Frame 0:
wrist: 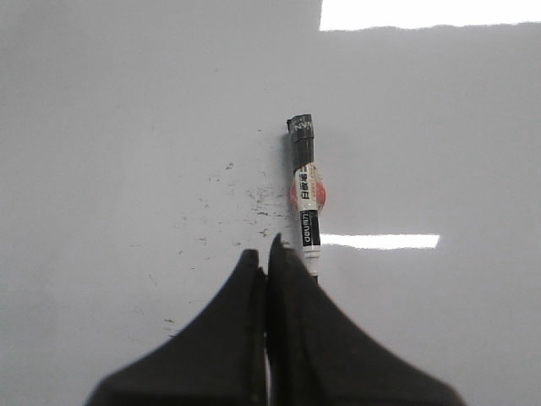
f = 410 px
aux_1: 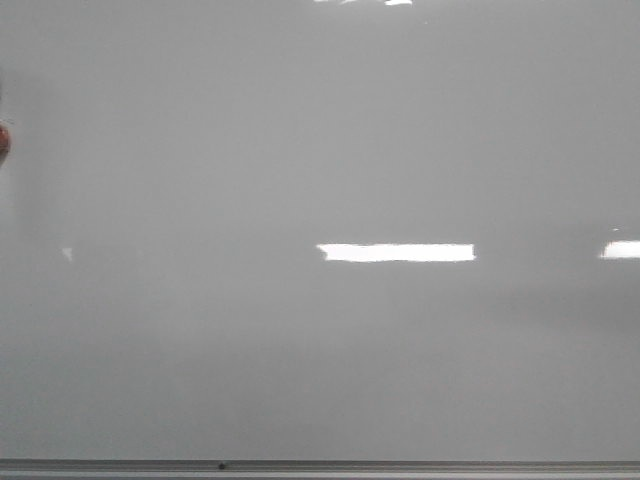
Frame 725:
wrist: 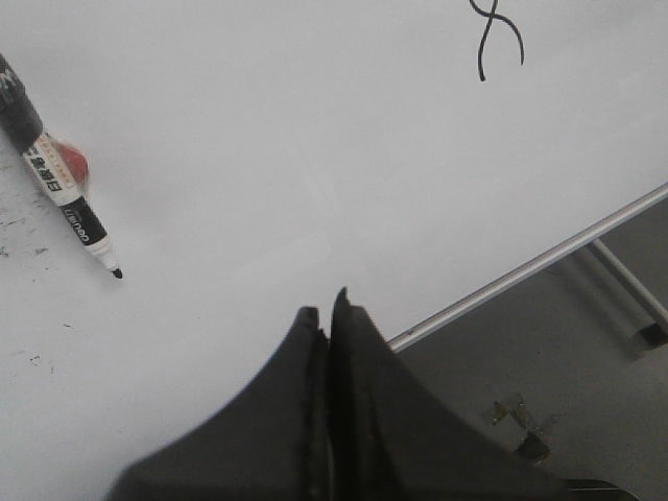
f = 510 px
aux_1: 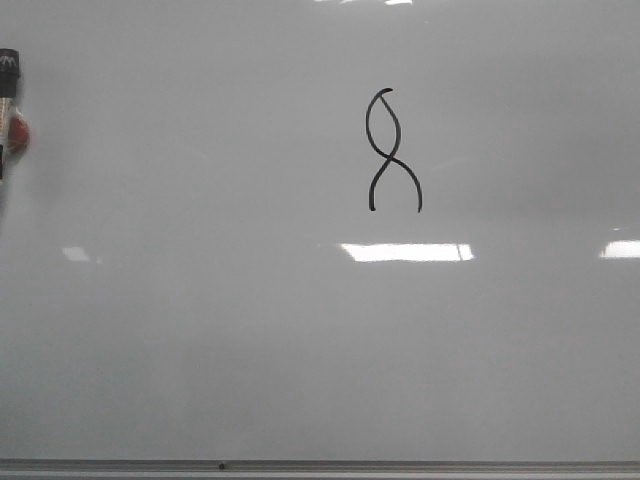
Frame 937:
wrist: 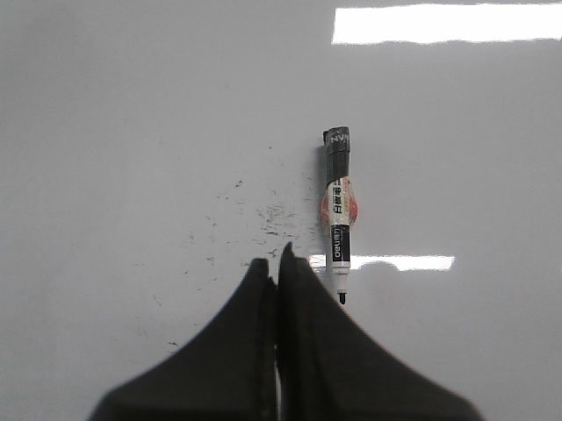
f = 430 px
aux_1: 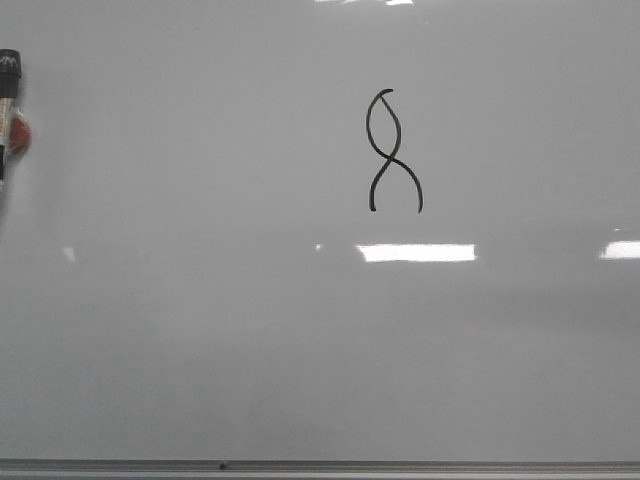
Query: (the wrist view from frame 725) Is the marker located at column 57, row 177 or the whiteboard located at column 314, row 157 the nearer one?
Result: The marker.
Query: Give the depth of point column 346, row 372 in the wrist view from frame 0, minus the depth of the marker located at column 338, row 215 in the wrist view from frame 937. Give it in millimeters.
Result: -261 millimetres.
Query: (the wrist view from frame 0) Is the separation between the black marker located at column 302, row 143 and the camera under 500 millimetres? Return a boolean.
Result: True
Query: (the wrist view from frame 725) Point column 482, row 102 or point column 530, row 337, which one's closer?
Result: Point column 482, row 102.
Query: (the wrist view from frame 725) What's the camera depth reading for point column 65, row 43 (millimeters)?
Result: 278 millimetres.
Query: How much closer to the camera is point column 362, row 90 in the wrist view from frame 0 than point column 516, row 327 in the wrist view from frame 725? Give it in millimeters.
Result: 862 millimetres.
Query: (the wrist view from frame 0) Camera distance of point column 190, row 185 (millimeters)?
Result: 350 millimetres.
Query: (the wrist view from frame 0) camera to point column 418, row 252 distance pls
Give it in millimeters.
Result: 335 millimetres.
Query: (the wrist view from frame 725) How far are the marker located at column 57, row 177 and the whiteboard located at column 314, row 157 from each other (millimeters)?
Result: 160 millimetres.
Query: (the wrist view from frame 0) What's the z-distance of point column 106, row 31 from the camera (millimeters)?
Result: 382 millimetres.
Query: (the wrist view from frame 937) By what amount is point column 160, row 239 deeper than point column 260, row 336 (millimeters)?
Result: 268 millimetres.
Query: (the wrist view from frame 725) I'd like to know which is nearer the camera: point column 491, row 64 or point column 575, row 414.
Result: Point column 491, row 64.
